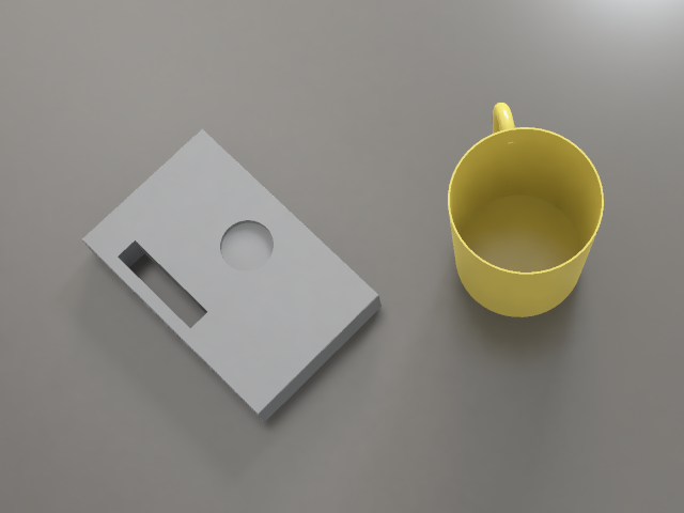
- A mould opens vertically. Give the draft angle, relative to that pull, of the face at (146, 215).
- Approx. 90 degrees
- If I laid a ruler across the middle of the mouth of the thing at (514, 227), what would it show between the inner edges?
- Approx. 0.097 m
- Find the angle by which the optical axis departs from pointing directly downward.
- Approx. 18 degrees
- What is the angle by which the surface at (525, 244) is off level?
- Approx. 0 degrees
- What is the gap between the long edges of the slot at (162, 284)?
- Approx. 0.017 m
